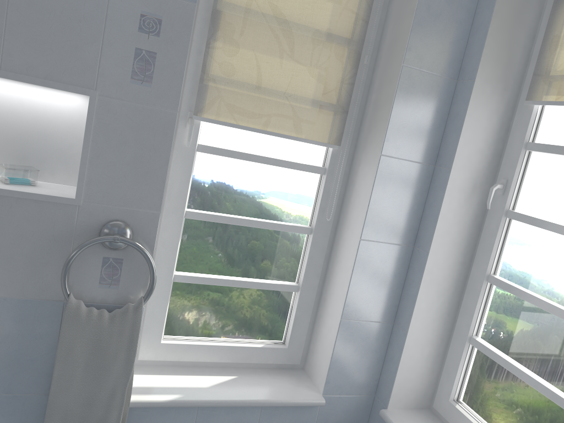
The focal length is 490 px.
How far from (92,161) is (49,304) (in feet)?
1.58

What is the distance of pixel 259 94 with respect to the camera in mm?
1805

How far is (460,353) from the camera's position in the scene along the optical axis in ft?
6.30

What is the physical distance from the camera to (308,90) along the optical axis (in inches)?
73.3

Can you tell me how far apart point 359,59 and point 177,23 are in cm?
74

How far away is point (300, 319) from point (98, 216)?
967 millimetres

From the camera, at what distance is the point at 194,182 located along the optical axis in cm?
183

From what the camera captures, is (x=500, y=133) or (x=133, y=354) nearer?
(x=133, y=354)

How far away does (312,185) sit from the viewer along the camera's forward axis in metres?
2.00

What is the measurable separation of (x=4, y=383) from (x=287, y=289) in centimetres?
106

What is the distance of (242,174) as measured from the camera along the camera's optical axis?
1.89 meters

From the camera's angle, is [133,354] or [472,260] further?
[472,260]

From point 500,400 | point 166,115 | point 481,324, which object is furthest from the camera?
point 481,324

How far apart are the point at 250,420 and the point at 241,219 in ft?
2.58

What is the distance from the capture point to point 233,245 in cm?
194

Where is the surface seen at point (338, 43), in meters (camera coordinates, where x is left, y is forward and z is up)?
(-0.22, 1.86, 0.64)

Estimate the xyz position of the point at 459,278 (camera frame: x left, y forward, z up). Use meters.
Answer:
(-0.71, 1.96, -0.27)

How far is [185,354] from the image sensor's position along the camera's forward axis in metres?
1.96

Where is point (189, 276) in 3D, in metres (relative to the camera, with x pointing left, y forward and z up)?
(0.36, 1.90, -0.25)

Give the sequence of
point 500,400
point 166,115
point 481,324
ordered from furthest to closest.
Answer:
point 481,324 → point 500,400 → point 166,115

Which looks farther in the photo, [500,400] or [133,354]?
[500,400]

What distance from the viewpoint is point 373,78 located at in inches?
77.1

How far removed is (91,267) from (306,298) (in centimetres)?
90
